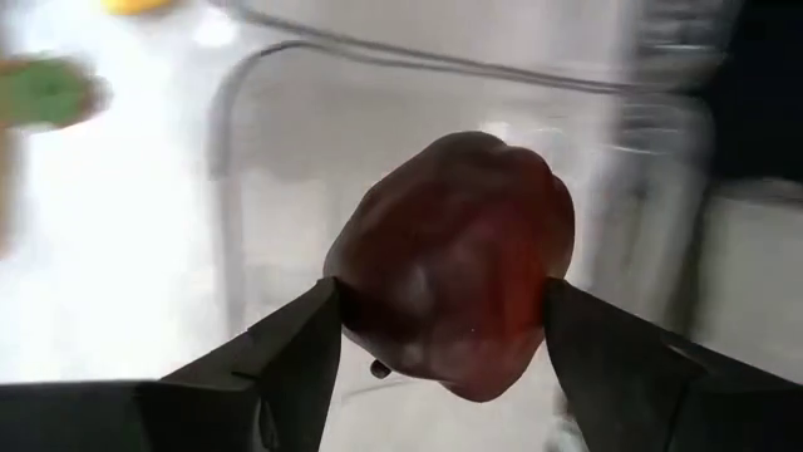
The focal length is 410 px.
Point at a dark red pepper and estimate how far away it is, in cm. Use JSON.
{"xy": [453, 244], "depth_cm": 9.3}
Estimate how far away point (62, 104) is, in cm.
18.4
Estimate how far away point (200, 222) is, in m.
0.24
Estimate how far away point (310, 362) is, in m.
0.08
